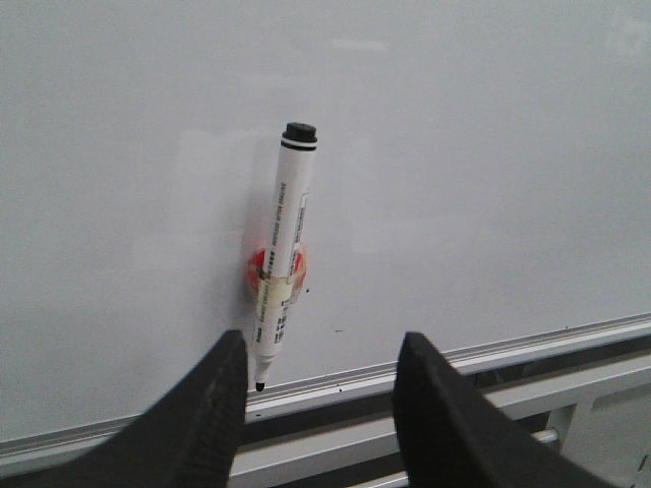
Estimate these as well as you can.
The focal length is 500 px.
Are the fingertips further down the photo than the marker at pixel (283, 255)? yes
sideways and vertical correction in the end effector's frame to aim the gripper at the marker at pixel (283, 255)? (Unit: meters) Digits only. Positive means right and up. [-0.017, -0.021]
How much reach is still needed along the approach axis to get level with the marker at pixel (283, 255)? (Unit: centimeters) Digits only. 10.9
